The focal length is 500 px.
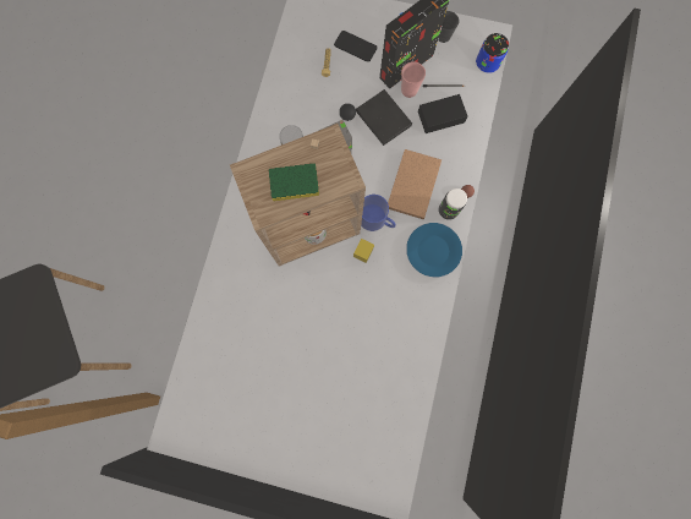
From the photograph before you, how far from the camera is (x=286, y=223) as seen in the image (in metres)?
1.38

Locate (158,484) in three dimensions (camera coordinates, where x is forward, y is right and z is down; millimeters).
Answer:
(1206, -462, 553)

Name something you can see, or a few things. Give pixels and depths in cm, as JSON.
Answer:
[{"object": "sponge", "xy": [294, 181], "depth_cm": 114.9}, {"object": "jar", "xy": [453, 203], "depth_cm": 149.3}, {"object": "phone", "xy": [355, 45], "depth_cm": 173.1}]

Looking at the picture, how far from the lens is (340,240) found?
1584 millimetres

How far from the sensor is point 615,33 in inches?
66.22

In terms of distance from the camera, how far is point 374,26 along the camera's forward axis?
175.6cm

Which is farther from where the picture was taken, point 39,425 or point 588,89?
point 588,89

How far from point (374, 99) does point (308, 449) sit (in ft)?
3.73

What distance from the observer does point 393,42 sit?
147.7 cm

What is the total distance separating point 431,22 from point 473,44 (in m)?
0.30

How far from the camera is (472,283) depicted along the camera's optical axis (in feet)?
7.37

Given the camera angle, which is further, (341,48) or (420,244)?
(341,48)

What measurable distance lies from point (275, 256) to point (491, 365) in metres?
1.17

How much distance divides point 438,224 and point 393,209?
0.497ft

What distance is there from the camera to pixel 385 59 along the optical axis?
158.5 centimetres

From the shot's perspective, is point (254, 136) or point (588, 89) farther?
point (588, 89)

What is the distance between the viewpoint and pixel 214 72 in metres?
2.46

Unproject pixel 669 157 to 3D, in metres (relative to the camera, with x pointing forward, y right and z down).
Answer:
(2.371, 1.518, -0.479)
